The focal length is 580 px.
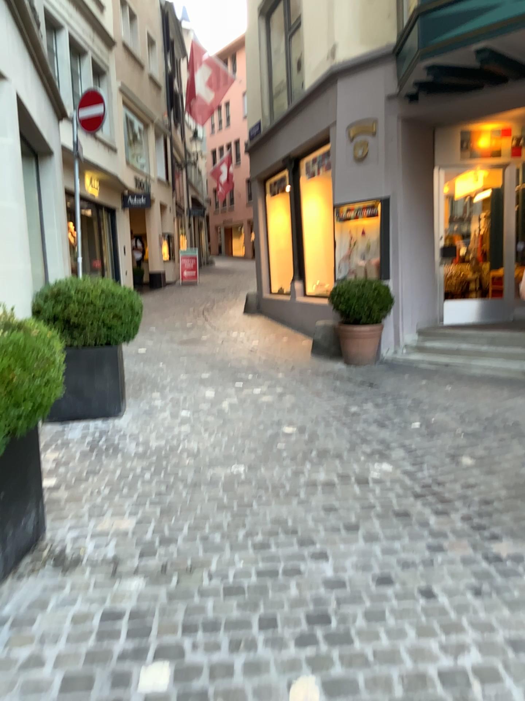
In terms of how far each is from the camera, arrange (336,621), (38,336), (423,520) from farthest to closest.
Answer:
(423,520) → (38,336) → (336,621)

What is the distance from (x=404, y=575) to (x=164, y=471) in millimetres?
1635

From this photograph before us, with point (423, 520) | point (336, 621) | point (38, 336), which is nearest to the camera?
point (336, 621)

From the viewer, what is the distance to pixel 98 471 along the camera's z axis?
348 centimetres

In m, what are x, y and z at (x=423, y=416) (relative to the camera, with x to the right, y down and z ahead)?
(1.28, 0.58, 4.53)

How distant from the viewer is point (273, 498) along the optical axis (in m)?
3.08

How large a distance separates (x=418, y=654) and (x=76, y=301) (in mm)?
3608

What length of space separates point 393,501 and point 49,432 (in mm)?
2584

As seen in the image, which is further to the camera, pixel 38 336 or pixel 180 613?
pixel 38 336

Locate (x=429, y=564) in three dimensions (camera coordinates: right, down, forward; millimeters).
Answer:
(708, 932, 2434)

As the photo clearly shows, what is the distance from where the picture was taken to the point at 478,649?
1907 mm

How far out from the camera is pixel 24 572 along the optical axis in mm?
2379

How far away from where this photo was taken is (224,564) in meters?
2.42

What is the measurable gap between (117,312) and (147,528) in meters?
2.32

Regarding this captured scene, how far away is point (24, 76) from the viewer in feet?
15.9

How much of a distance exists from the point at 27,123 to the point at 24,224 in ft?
3.08

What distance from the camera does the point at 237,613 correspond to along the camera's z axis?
209 centimetres

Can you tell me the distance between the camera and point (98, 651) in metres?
1.88

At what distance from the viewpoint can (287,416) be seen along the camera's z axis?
460 centimetres

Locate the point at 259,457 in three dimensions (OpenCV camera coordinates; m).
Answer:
(-0.01, 0.73, 3.70)

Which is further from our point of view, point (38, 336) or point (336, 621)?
point (38, 336)

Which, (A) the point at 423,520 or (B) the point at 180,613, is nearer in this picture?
(B) the point at 180,613

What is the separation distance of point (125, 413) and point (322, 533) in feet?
8.25
